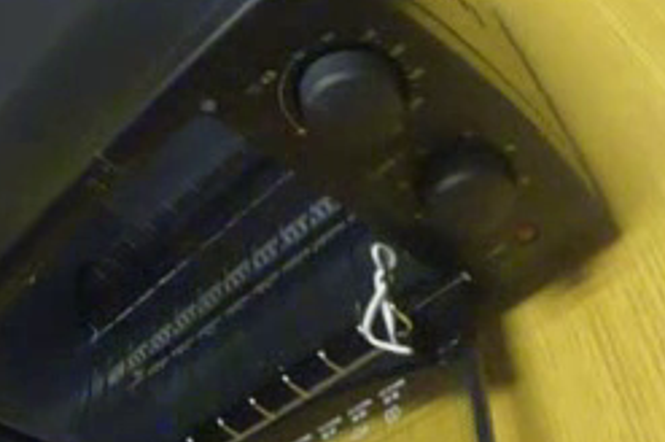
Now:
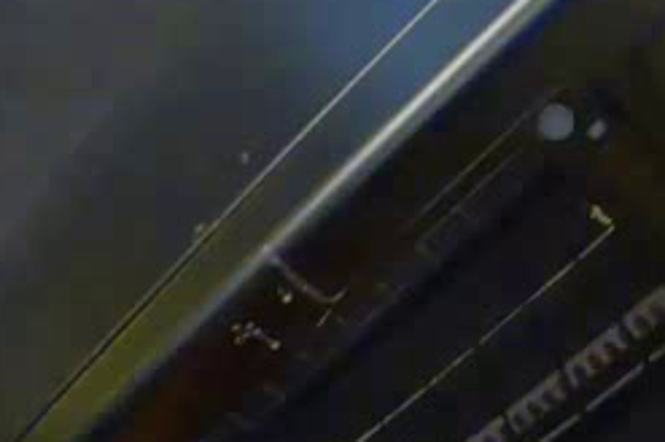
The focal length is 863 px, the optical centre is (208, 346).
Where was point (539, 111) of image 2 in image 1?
[199, 99]
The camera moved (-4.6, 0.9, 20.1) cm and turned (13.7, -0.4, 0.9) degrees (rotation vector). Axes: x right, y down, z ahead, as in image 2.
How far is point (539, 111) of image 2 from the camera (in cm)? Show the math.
Match in image 1: (199, 99)
Lens distortion: too large to triangulate
Estimated depth ≈ 9.3 cm
